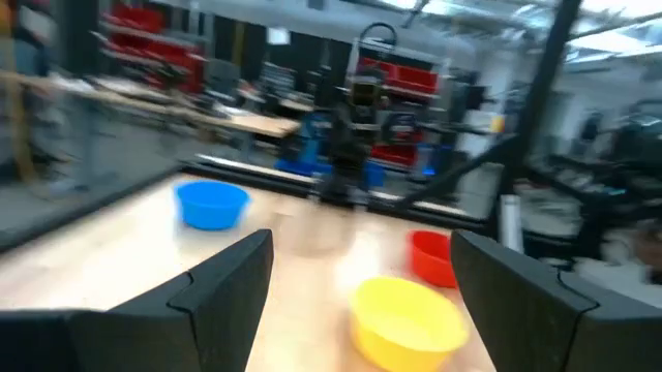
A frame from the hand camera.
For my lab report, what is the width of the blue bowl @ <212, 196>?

Approx. 9.9 centimeters

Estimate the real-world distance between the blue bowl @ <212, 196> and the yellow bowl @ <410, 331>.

Approx. 39.3 centimeters

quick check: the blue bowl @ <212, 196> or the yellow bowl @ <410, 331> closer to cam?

The yellow bowl

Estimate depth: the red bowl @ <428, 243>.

Approx. 58.8 centimeters

